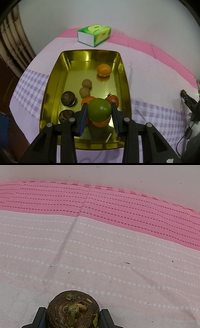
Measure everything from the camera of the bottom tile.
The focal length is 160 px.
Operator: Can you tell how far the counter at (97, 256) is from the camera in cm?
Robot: 17.7
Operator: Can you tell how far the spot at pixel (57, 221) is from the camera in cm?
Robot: 21.9
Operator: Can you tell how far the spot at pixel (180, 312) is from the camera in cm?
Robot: 14.0
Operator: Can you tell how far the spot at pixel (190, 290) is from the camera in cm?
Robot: 16.5
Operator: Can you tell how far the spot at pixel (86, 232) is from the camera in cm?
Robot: 20.7
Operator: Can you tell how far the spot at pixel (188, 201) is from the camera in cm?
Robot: 34.5
